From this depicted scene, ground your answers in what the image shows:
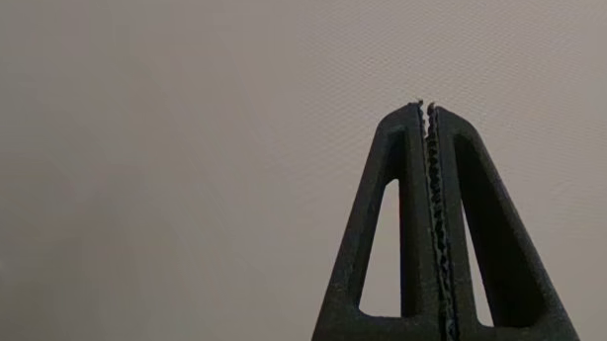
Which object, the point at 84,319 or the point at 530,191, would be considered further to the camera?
the point at 84,319

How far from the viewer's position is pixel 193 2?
0.38 m

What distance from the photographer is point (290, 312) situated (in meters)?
0.61

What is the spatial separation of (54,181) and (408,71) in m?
0.28

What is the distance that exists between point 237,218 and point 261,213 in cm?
2.1

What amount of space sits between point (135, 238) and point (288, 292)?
0.14m

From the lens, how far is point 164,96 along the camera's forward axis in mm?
431

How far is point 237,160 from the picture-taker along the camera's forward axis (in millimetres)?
467

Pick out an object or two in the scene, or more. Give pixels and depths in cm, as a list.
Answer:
- door [122, 50]: 40.8 cm

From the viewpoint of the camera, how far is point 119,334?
65.0 cm

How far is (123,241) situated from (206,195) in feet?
0.32

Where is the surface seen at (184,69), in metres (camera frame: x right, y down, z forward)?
(-0.075, -0.064, 0.413)

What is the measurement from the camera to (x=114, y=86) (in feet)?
1.41

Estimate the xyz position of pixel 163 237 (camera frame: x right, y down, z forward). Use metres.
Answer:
(-0.114, 0.055, 0.537)

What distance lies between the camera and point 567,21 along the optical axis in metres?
0.36

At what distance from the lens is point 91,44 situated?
1.336 ft
